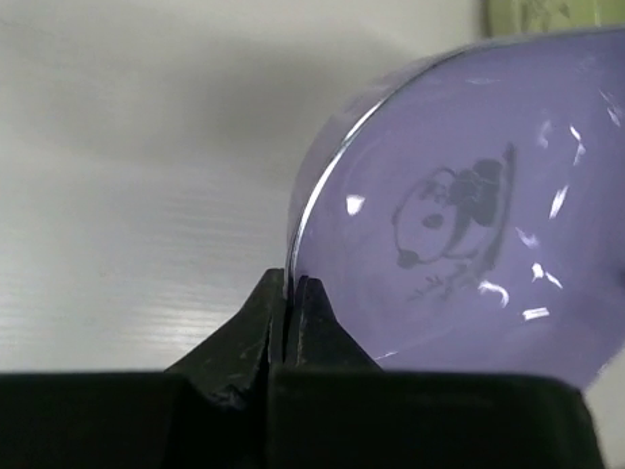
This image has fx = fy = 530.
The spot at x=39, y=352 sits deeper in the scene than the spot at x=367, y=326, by 0.055 metres.
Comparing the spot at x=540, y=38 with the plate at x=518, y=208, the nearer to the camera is the spot at x=540, y=38.
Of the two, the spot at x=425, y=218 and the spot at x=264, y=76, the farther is the spot at x=264, y=76.
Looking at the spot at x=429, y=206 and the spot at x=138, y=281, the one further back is the spot at x=138, y=281.
